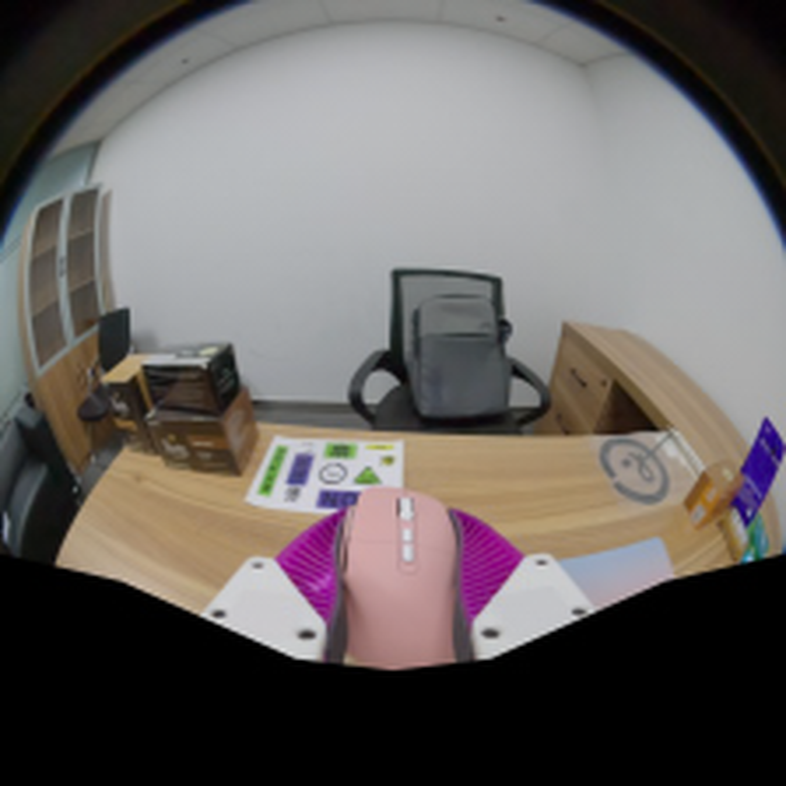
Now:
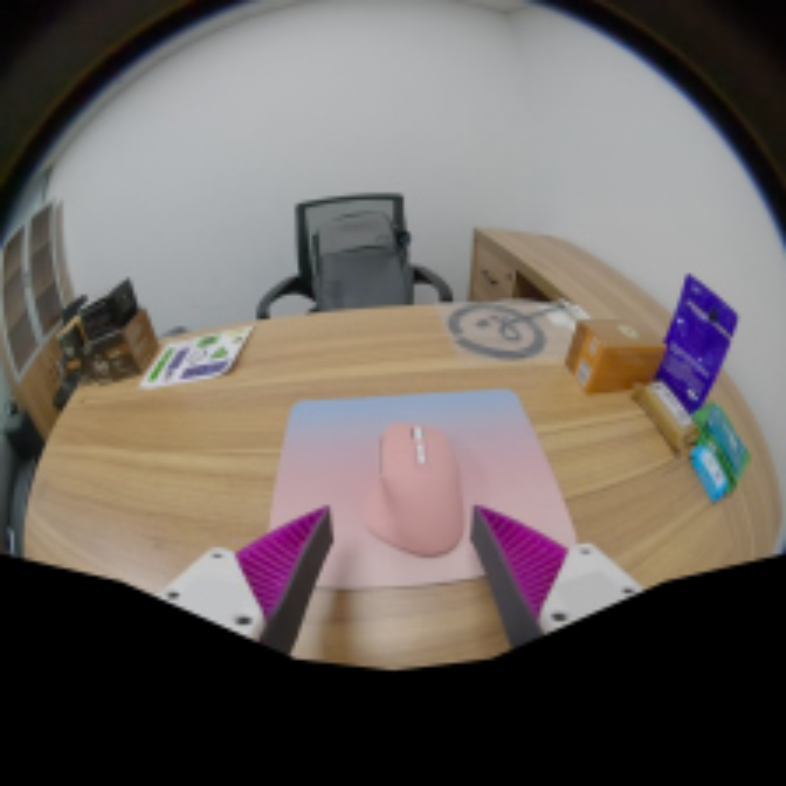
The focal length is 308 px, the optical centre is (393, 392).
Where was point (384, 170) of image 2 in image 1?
[474, 243]
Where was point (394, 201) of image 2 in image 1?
[493, 284]
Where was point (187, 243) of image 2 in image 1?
[254, 283]
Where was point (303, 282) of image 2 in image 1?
[392, 359]
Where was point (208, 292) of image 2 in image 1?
[271, 341]
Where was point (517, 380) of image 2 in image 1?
[659, 526]
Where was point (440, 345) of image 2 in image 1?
[604, 491]
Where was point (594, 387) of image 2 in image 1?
[702, 524]
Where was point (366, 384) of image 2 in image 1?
[560, 541]
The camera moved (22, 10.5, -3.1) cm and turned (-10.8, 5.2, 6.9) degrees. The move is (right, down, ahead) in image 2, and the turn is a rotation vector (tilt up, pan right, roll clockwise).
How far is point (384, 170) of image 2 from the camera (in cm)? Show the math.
In image 1: (474, 243)
Lens distortion: too large to triangulate
Estimated depth ≈ 122.5 cm
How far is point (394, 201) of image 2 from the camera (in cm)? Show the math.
In image 1: (493, 284)
Lens distortion: too large to triangulate
Estimated depth ≈ 104.5 cm
